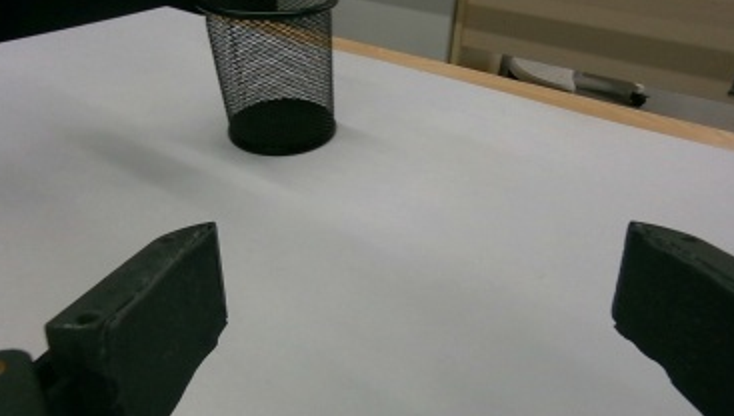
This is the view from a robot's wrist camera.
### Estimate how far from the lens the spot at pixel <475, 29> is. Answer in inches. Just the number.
56.2

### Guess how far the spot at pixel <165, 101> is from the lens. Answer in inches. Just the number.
15.0

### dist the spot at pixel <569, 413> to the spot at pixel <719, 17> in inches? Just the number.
52.5

